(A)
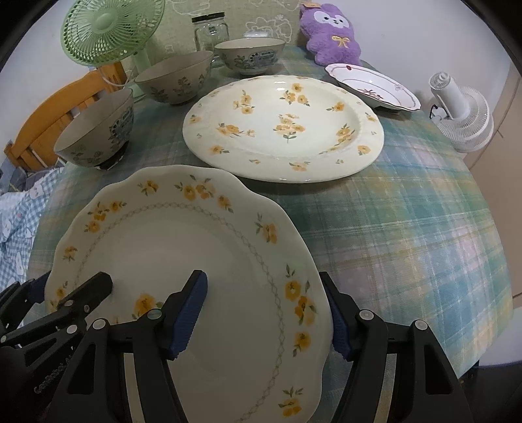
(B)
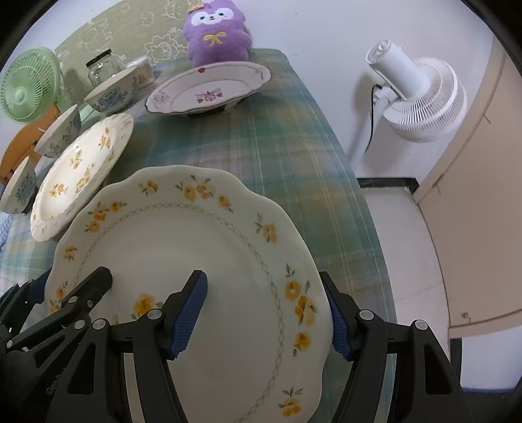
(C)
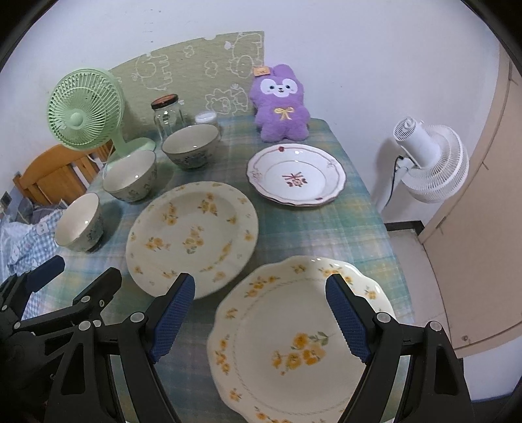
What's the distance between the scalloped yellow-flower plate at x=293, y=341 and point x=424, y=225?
roughly 136.6 cm
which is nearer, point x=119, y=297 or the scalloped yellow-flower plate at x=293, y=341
Should be the scalloped yellow-flower plate at x=293, y=341.
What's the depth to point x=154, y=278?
Close to 22.8 cm.
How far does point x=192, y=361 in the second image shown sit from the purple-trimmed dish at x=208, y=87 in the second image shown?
Roughly 33.8 cm.
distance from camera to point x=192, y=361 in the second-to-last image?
Its depth is about 10.0 cm.
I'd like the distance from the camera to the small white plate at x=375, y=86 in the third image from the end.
It's about 27.3 cm away.
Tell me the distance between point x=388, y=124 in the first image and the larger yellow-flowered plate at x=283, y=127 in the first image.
Around 16.4 cm.
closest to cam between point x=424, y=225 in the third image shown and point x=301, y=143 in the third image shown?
Point x=301, y=143 in the third image shown is closest.
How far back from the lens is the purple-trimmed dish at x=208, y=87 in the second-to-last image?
25.4 cm.
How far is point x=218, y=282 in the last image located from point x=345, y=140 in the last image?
approx 64.0 cm
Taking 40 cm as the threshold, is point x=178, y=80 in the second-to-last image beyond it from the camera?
no
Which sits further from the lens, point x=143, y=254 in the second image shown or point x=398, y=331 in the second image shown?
I'd go with point x=143, y=254 in the second image shown.
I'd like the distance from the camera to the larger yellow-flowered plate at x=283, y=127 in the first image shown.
It's about 20.2 cm away.
